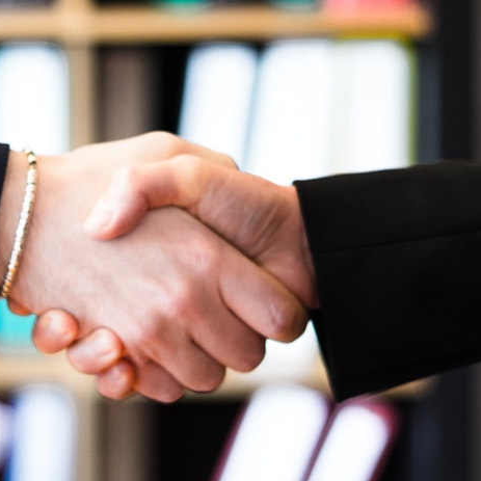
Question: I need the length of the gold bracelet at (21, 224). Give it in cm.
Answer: Around 6.3 centimeters

